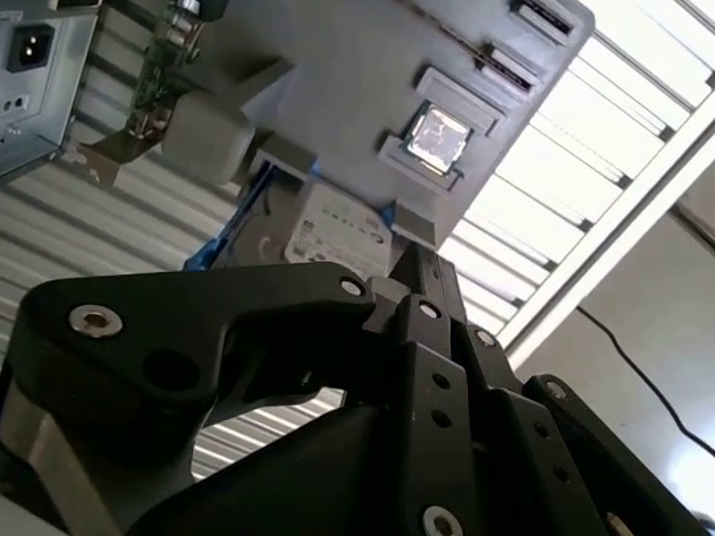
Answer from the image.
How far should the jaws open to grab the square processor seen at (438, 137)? about 3.6 cm
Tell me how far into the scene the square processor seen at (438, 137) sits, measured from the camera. about 33.3 cm
